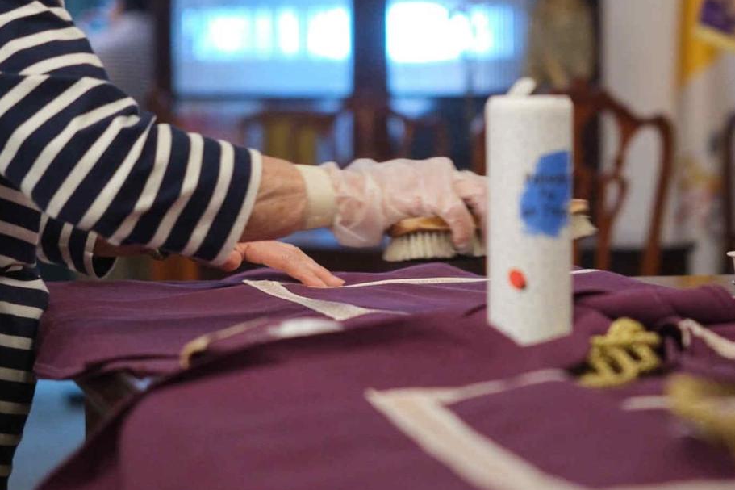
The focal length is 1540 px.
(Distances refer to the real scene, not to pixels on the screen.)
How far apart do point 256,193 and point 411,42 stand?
3.95 meters

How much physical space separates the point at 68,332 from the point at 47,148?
21cm

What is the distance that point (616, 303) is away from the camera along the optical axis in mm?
1005

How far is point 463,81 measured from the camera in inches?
196

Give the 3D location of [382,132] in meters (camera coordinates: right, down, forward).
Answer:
(0.04, -0.31, 4.19)

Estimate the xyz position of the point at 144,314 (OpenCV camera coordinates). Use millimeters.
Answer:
(-177, 54, 1248)

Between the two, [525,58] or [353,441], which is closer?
[353,441]

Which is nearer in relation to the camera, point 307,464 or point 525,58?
point 307,464

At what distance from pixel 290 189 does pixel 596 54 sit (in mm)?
4001

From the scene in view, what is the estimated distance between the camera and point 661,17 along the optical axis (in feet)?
16.6

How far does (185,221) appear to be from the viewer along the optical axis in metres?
1.08

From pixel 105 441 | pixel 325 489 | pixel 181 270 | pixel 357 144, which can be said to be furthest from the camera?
pixel 357 144

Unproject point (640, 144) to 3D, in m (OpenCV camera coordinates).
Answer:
(0.91, -0.33, 5.06)

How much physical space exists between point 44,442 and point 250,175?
3.47 meters

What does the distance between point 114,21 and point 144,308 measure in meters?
3.90

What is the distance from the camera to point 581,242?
360cm

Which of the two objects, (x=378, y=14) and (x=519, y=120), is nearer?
(x=519, y=120)

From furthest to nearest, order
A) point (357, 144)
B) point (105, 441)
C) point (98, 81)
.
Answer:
1. point (357, 144)
2. point (98, 81)
3. point (105, 441)

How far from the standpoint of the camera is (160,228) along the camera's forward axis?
107 cm

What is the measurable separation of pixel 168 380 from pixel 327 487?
0.80ft

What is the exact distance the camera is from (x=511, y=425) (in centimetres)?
72

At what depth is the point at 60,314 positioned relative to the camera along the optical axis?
1.33 m

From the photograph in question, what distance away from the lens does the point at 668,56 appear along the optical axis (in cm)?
505
